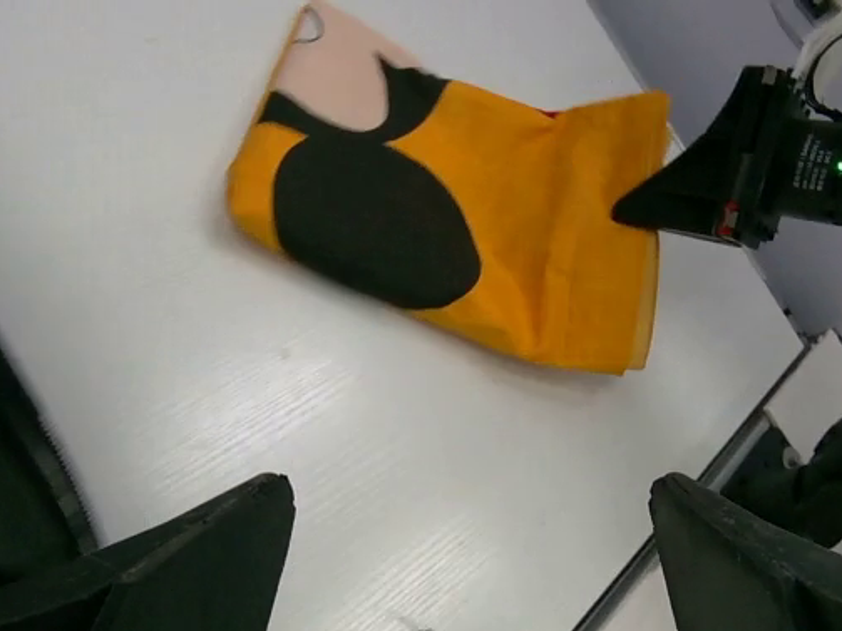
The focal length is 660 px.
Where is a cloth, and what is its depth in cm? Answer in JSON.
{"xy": [456, 201], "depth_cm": 47.4}
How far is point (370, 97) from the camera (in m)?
0.475
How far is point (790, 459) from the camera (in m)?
0.614
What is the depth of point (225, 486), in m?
0.345
